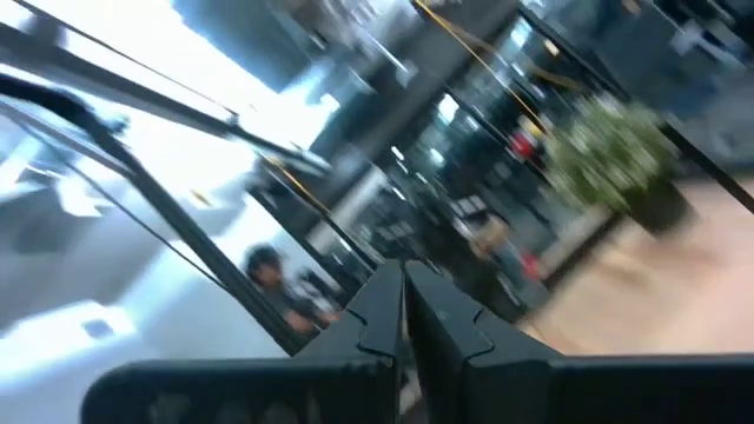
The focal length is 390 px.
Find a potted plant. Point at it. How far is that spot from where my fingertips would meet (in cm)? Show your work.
Where the fingertips would meet: at (413, 276), depth ≈ 10.9 cm
Potted plant: at (610, 153), depth ≈ 53.8 cm
Forward = object depth − fingertip depth = 53.8 − 10.9 = 42.9 cm
Right of the fingertips ≈ 32.1 cm
Down from the fingertips ≈ -9.9 cm
Straight-line distance = √(forward² + right² + down²) = √(42.9² + 32.1² + (-9.9)²) = 54.5 cm
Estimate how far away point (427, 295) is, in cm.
8.2
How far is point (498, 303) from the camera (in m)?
0.74
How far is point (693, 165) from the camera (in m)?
0.64
